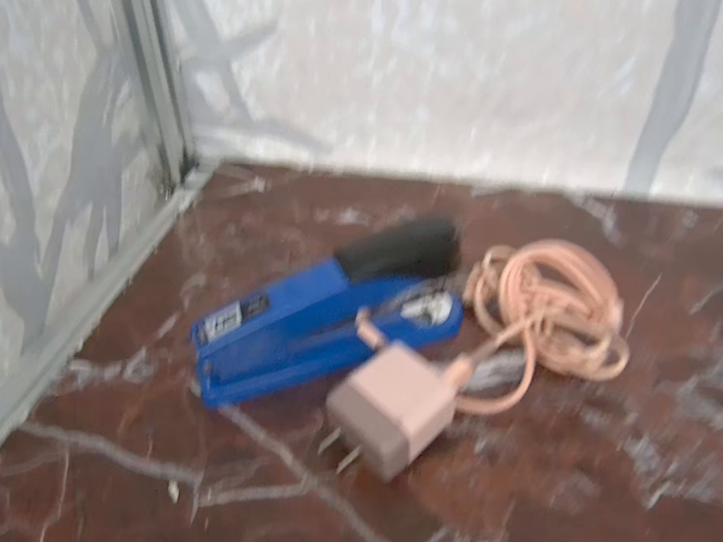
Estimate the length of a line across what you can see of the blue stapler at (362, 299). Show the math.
True size: about 13.6 cm
Edge pixels: (196, 351), (452, 272)
Size in the image = sqrt((452 - 196)^2 + (351 - 272)^2) = 268 px
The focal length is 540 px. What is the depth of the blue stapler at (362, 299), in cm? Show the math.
Depth = focal length * true size / size in the image = 540 * 13.6 / 268 = 27.4 cm
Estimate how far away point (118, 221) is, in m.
0.470
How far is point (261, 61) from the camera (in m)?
0.446
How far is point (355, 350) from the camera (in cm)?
29.1
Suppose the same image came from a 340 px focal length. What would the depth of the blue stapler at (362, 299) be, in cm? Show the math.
Depth = focal length * true size / size in the image = 340 * 13.6 / 268 = 17.3 cm
